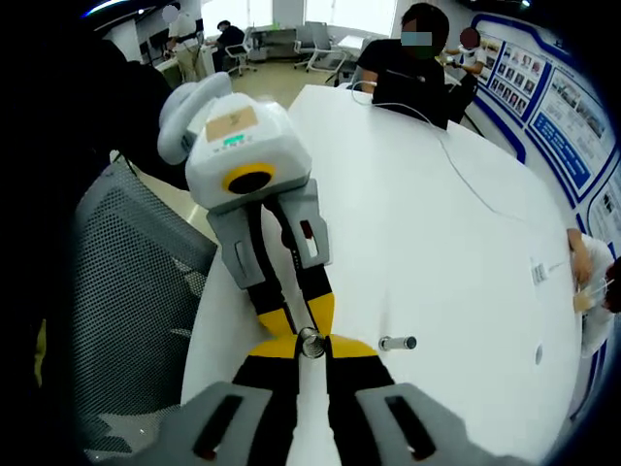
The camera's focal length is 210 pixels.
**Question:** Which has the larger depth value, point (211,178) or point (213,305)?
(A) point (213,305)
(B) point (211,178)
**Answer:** (A) point (213,305)

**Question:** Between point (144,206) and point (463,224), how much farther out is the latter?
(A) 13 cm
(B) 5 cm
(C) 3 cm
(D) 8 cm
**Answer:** (A) 13 cm

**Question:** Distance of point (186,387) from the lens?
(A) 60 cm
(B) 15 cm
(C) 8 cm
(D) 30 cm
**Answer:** (B) 15 cm

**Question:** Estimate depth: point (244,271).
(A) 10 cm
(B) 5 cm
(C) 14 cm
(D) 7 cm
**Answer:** (C) 14 cm

